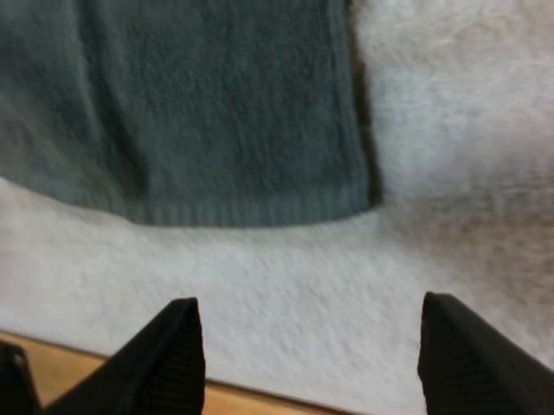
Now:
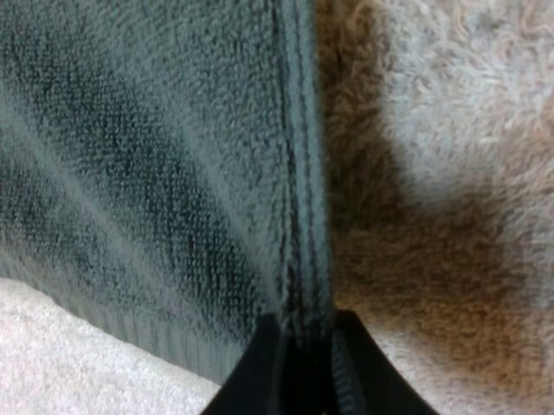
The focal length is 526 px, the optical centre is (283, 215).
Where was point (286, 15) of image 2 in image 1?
out of view
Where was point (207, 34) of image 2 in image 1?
out of view
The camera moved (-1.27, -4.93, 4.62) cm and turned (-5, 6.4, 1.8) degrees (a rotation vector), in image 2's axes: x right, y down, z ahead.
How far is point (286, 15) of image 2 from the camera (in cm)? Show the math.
In image 1: out of view, so can't triangulate
Depth by eye ≈ 10.7 cm
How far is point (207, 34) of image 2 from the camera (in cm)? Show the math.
In image 1: out of view, so can't triangulate
Depth by eye ≈ 11.8 cm
